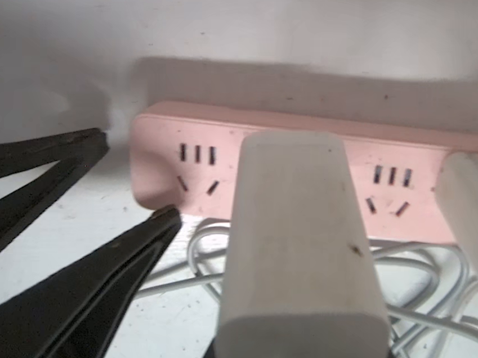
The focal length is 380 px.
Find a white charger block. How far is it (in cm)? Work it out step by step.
Position in the image: (301, 322)
Edge pixels: (222, 294), (382, 294)
Span in the image = 382 - 222 = 160 px
Real span ≈ 2.9 cm
Distance = focal length * real span / span in the image = 380 * 2.9 / 160 = 6.9 cm
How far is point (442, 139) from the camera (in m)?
0.17
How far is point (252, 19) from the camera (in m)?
0.17
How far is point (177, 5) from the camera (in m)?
0.17
